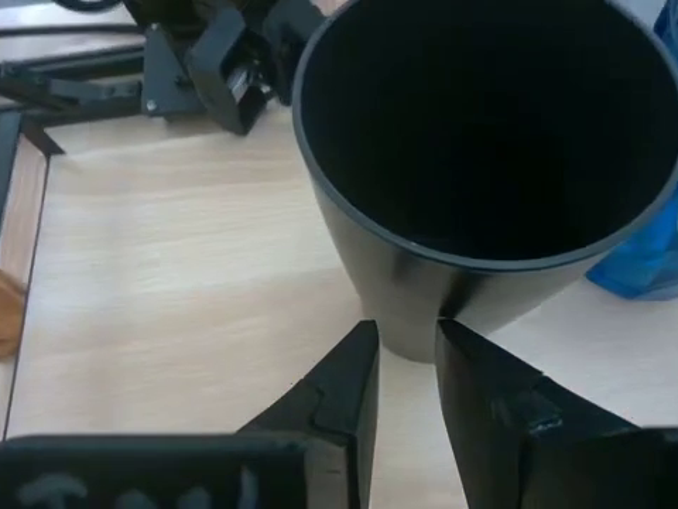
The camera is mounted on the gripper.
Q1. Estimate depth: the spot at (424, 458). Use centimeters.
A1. Along the camera's viewing axis, the spot at (424, 458) is 18.7 cm out.

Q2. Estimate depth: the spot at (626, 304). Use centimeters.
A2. Along the camera's viewing axis, the spot at (626, 304) is 20.5 cm out.

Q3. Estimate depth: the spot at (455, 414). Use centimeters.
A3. Along the camera's viewing axis, the spot at (455, 414) is 9.5 cm out.

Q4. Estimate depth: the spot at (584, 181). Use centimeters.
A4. Along the camera's viewing axis, the spot at (584, 181) is 11.2 cm out.

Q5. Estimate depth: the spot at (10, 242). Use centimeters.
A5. Along the camera's viewing axis, the spot at (10, 242) is 21.8 cm out.

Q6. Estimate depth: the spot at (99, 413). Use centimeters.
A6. Along the camera's viewing axis, the spot at (99, 413) is 20.6 cm out.

